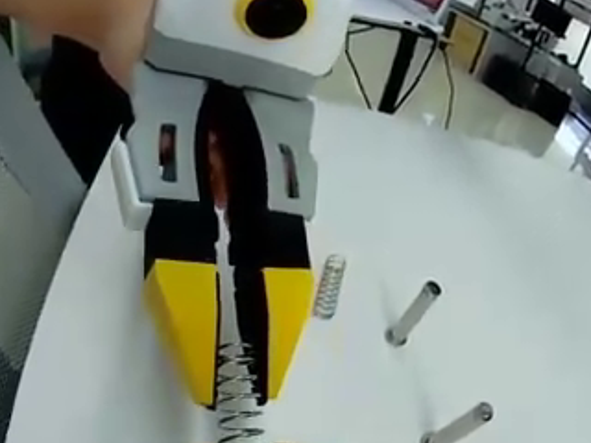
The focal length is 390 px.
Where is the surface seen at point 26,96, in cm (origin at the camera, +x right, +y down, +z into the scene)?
(-21.2, -11.3, 25.5)

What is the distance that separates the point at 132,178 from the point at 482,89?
5051 mm

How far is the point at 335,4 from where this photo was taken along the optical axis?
12.8 cm

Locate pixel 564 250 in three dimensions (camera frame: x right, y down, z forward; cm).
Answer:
(36.9, 2.2, 44.1)

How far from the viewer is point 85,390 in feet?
0.602

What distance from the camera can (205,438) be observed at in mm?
183

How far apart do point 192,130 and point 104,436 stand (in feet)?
0.536

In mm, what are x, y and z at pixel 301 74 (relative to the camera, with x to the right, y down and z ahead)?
(4, -62, 158)

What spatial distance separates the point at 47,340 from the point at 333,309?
0.637ft

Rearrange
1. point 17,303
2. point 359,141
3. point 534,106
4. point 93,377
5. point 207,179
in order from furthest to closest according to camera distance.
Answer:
point 534,106 > point 359,141 > point 17,303 > point 93,377 > point 207,179

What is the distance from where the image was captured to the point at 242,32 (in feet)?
0.434

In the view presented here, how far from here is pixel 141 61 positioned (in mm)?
142

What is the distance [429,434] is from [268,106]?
0.213 m

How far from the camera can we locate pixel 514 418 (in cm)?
23.5

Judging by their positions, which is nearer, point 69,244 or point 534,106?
point 69,244

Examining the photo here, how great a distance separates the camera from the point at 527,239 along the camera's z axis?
16.75 inches

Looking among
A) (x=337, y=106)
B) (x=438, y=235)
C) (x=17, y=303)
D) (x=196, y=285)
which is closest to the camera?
(x=196, y=285)

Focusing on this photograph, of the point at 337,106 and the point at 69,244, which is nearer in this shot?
the point at 69,244

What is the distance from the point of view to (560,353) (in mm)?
297

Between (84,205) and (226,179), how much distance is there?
0.189m

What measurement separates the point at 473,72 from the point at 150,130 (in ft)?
17.490

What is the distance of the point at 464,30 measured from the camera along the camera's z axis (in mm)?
4278

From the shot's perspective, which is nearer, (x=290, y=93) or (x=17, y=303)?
(x=290, y=93)
